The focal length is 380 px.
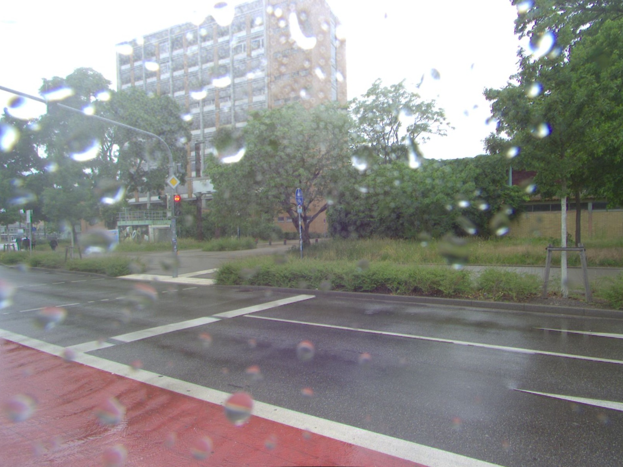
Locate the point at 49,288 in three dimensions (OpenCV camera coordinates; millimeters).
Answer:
(-8517, 1722, 12541)

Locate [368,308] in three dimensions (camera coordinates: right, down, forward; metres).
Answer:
(1.24, 1.56, 8.19)

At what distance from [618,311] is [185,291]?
1032cm

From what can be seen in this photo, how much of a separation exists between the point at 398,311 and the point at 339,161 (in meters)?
11.7

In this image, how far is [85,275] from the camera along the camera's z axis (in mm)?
17002

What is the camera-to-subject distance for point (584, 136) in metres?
7.56

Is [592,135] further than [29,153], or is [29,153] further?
[29,153]

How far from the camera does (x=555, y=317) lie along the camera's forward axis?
7125mm

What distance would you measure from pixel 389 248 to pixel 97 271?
13.6 m

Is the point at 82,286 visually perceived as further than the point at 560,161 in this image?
Yes

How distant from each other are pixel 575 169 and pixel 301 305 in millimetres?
7353

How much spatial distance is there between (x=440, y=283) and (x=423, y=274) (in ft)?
1.60

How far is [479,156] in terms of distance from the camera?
25919 millimetres

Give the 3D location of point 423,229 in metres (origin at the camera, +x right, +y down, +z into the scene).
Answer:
(6.66, -0.26, 22.64)

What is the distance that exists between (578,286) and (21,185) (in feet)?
162

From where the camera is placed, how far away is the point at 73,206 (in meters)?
19.9

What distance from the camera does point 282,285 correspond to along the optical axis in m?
11.2

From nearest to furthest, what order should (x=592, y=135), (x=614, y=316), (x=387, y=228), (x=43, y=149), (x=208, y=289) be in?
(x=614, y=316), (x=592, y=135), (x=208, y=289), (x=387, y=228), (x=43, y=149)

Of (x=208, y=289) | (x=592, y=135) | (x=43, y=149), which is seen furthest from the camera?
(x=43, y=149)

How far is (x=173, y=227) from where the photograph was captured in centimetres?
3753

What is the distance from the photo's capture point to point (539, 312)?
747cm

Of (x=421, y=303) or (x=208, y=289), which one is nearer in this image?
(x=421, y=303)

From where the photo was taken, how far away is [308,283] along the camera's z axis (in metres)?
10.7
